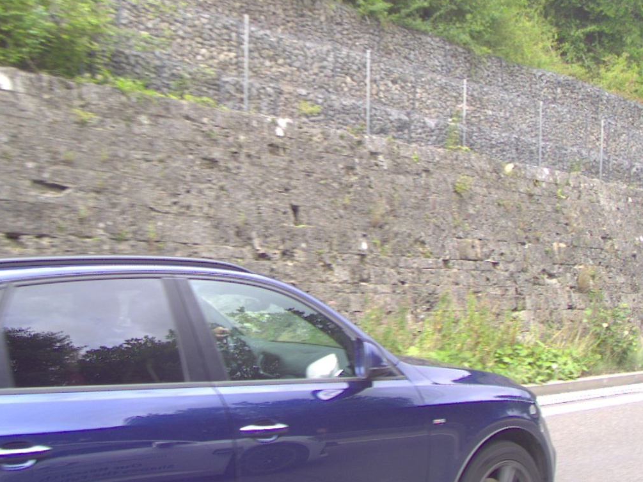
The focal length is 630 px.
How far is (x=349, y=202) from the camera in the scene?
32.1 feet

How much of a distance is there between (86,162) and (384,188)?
489cm

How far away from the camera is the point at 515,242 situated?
1224 centimetres

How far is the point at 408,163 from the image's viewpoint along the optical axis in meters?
11.0

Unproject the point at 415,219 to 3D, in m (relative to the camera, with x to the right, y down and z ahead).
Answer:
(1.51, -0.32, 10.66)

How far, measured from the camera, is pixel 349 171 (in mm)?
10061

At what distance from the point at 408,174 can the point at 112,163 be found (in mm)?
5243

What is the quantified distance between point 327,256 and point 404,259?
1.56 m

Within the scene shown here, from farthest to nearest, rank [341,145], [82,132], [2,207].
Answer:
1. [341,145]
2. [82,132]
3. [2,207]

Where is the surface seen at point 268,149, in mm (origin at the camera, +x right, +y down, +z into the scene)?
(-786, -1266, 9180)

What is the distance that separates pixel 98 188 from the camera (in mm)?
7335

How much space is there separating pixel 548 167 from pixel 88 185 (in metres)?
9.88

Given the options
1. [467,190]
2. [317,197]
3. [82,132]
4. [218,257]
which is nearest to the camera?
[82,132]

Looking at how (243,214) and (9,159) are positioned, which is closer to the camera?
(9,159)

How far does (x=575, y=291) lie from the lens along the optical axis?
13.1m

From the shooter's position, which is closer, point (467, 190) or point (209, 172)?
point (209, 172)

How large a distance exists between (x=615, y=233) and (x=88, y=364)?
14.6m

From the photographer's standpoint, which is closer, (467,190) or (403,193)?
(403,193)

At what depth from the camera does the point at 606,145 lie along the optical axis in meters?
17.7

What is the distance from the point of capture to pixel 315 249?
29.9 ft

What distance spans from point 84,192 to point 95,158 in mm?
472

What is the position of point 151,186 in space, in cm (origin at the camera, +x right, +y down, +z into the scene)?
(-212, -66, 772)

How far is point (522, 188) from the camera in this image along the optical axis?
510 inches
